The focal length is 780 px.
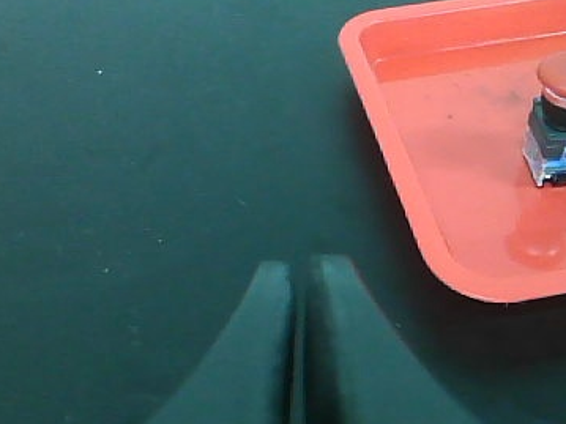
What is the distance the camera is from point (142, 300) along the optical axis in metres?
0.423

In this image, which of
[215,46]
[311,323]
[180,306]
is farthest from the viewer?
[215,46]

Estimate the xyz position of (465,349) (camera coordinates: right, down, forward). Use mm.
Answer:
(89, 66, 391)

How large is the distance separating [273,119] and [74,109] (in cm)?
13.9

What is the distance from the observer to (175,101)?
0.539 metres

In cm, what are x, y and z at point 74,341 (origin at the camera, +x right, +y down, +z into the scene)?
(-10.4, 6.4, 40.7)

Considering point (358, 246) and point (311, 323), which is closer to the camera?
point (311, 323)

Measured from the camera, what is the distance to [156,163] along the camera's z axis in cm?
49.6

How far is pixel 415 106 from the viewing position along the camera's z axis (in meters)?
0.515

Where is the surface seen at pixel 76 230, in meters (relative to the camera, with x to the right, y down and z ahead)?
(-0.119, 0.010, 0.459)

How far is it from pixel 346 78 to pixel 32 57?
0.781 feet

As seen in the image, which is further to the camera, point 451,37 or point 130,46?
point 130,46

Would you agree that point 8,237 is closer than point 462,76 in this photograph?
Yes

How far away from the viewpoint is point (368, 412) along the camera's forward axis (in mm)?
80

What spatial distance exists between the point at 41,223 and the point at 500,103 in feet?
0.983

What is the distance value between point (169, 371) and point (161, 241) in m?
0.083

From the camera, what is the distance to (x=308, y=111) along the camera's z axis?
1.715 feet

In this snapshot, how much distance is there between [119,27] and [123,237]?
0.739ft

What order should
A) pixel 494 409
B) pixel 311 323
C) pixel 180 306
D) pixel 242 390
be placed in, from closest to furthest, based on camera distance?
pixel 242 390, pixel 311 323, pixel 494 409, pixel 180 306

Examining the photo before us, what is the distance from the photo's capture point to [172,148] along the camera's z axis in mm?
504

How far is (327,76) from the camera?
547 mm

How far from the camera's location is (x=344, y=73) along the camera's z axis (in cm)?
54.9

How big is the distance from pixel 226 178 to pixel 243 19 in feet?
0.594
